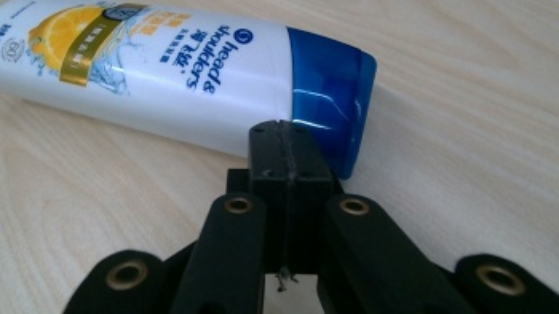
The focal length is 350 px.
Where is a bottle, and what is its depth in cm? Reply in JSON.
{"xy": [184, 74], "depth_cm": 12.1}
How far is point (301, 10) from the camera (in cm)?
17.3
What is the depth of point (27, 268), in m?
0.129
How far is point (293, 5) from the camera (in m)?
0.176
